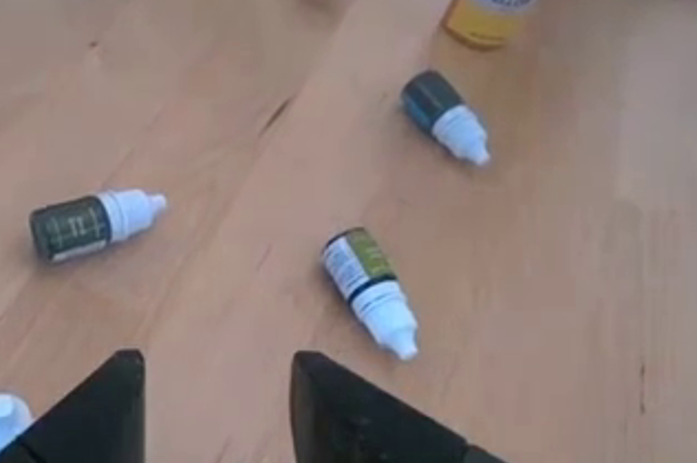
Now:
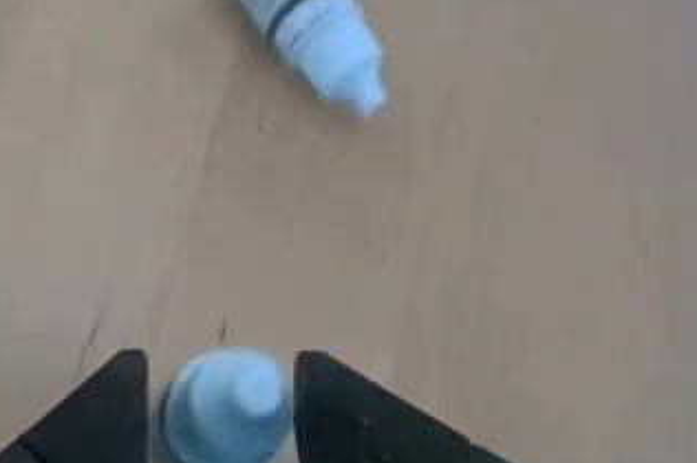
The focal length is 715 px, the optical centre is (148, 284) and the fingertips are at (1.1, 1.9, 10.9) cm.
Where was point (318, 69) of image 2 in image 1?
[377, 326]
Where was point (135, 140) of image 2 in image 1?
[259, 345]
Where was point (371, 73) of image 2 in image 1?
[409, 335]
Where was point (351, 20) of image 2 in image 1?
[399, 302]
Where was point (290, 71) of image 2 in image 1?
[359, 324]
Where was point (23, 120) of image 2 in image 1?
[193, 321]
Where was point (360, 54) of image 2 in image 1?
[403, 322]
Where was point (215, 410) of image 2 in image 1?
out of view
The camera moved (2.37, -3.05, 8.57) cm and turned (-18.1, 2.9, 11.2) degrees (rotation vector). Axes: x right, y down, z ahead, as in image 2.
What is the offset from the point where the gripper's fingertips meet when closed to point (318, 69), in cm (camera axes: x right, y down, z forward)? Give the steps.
Match in image 1: (377, 326)
Lens distortion: small, but the shift is too small to rely on once the turn is undone
Estimated depth ≈ 14.4 cm
Right of the camera = (x - centre x) * depth / focal length = (318 - 148) * 14.4 / 715 = 3.4 cm
Down from the camera = (y - centre y) * depth / focal length = (69 - 284) * 14.4 / 715 = -4.3 cm
Offset = (right, down, depth) - fingertips = (3.4, -4.3, 14.4) - (1.1, 1.9, 10.9) = (2.3, -6.2, 3.5) cm
Would the fingertips close on that exact spot? no
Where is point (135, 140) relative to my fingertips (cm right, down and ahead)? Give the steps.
Match in image 1: (259, 345)
Lens distortion: small
With the camera's turn undone = (259, 345) rotated by (18.1, -2.9, -11.2) degrees = (212, 98)
Parallax in x = 212 - 135 = 77 px
Pixels from centre = 212 - 148 = 64 px
Depth = (focal length * move right - pixels from centre * move ahead) / parallax = (715 * 2.37 - 64 * 8.57) / 77 = (1694.55 - 548.48) / 77 = 1146.07 / 77 = 14.9 cm
Right of the camera = (x - centre x) * depth / focal length = (135 - 148) * 14.9 / 715 = -0.3 cm
Down from the camera = (y - centre y) * depth / focal length = (140 - 284) * 14.9 / 715 = -3.0 cm
Offset = (right, down, depth) - fingertips = (-0.3, -3.0, 14.9) - (1.1, 1.9, 10.9) = (-1.4, -4.9, 4.0) cm
Would the fingertips close on that exact spot? no
